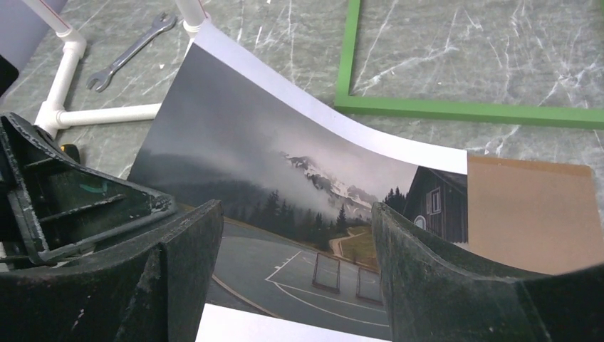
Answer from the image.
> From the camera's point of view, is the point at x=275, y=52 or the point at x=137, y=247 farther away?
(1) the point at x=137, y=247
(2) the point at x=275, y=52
2
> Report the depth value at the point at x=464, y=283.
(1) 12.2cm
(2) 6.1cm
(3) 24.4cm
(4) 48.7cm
2
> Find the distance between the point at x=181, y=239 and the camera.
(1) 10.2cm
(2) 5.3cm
1
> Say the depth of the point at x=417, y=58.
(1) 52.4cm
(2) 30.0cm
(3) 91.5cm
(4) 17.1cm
1
